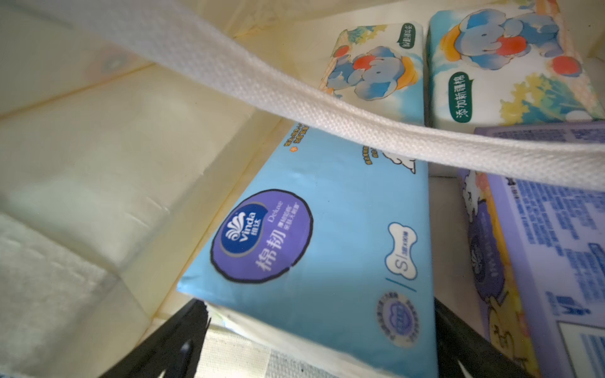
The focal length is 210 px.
Depth estimate for the purple pack at (556, 229), please. Use inches. -> 3.3 in
From the purple pack at (556, 229), how far is the light blue Vinda pack at (327, 236)? Use inches. -> 3.5 in
Is the distance from the camera to the spot at pixel (490, 29) greater than the distance to the spot at pixel (394, 191)? -> Yep
Estimate the camera's range to the spot at pixel (506, 213). Use inches. -> 3.8 in
depth of the light blue Vinda pack at (327, 236)
Use inches. -> 3.7 in
what depth is the spot at pixel (414, 236) at
Use inches. -> 3.6 in
What distance separates the spot at pixel (311, 205) from the camera? Use inches. -> 4.0 in
How far from the camera would you say the spot at pixel (429, 76) is? Use inches. -> 6.8 in
